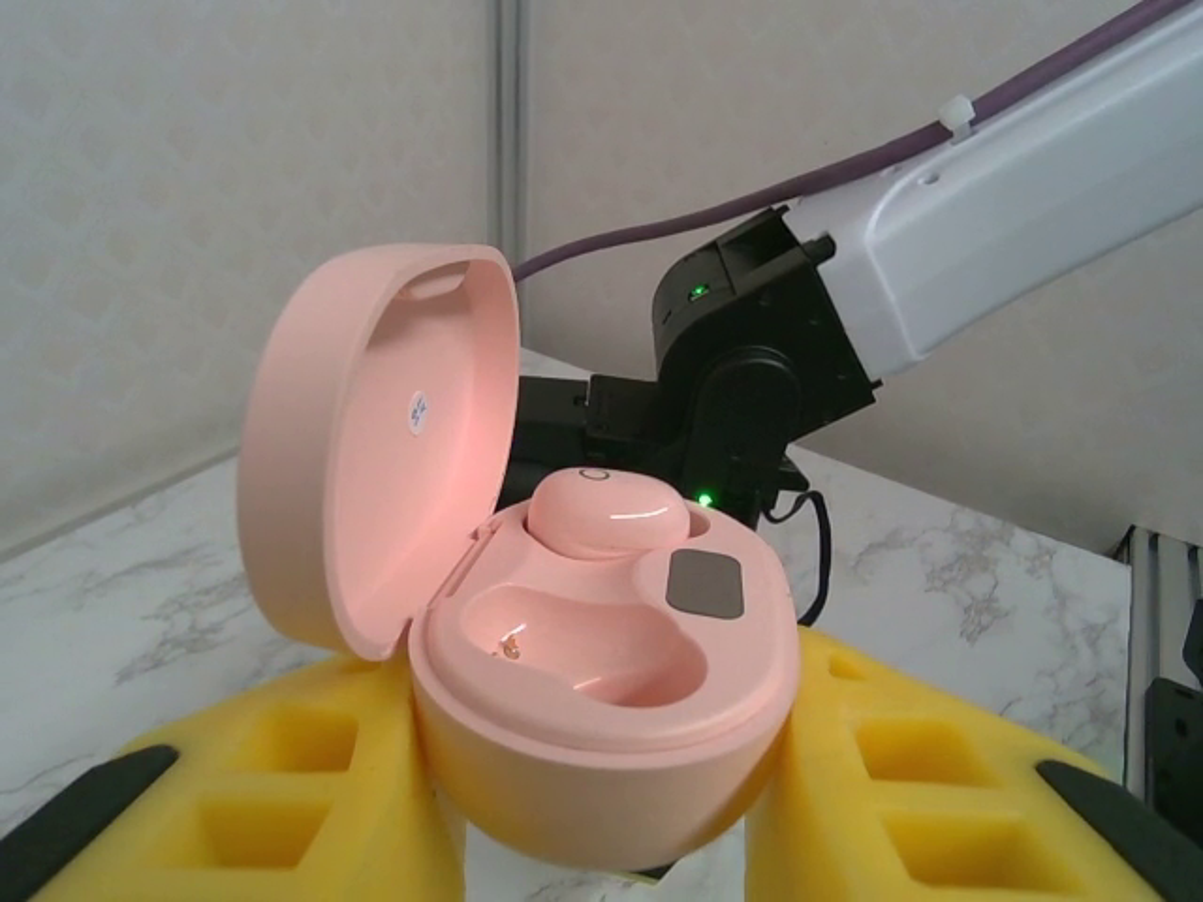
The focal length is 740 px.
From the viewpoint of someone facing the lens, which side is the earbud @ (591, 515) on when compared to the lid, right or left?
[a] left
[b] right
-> [a]
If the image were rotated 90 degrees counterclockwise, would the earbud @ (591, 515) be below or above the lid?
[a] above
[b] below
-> [a]
